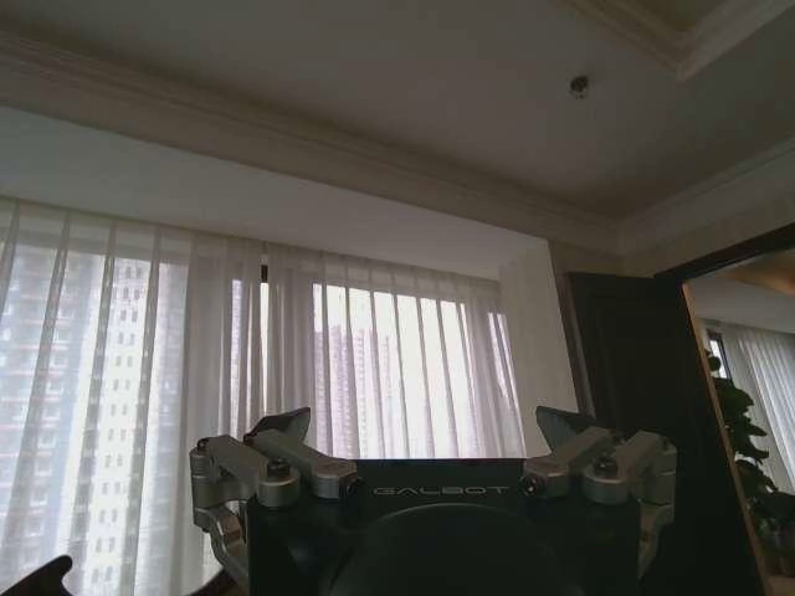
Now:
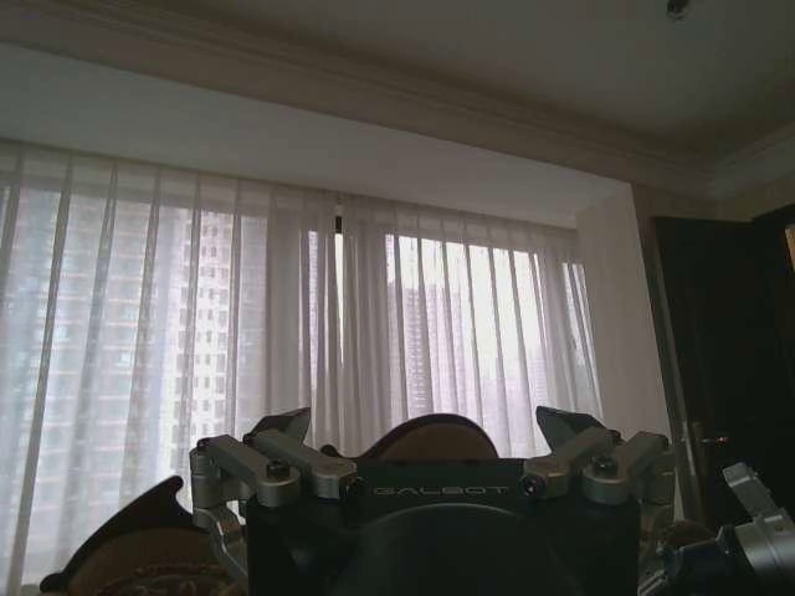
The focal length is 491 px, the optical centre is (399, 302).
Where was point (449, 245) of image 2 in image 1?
[377, 294]
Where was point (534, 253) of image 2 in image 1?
[461, 304]
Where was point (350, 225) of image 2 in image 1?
[276, 274]
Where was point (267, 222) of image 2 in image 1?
[188, 269]
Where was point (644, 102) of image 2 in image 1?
[556, 166]
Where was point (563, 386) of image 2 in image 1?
[490, 434]
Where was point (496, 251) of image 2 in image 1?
[423, 301]
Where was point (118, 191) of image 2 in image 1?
[19, 234]
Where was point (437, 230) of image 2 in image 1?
[365, 280]
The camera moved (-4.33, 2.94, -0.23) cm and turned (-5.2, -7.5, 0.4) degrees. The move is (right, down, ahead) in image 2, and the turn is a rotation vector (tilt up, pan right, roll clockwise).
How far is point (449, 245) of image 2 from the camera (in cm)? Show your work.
Match in image 1: (377, 294)
Lens distortion: small
With the camera's turn undone = (377, 294) rotated by (5.2, 7.5, -0.4) degrees = (441, 249)
Shift in x = 441 - 449 = -8 px, too small to triangulate
Depth ≈ 306.7 cm
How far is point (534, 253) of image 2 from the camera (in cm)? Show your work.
Match in image 1: (461, 304)
Lens distortion: small
With the camera's turn undone = (461, 304) rotated by (5.2, 7.5, -0.4) degrees = (528, 258)
Shift in x = 528 - 534 = -6 px, too small to triangulate
Depth ≈ 334.6 cm
